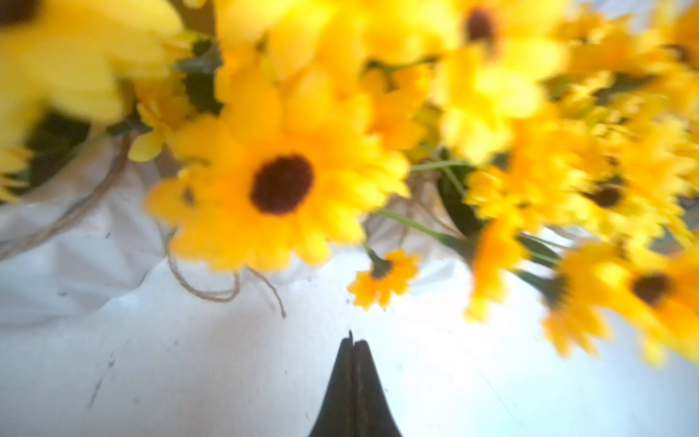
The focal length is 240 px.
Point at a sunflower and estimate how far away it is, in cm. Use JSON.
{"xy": [389, 275], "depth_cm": 10.7}
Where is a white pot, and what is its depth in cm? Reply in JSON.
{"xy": [93, 263], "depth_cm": 9.6}
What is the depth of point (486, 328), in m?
0.215
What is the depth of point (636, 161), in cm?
9.1
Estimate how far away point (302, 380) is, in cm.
14.4
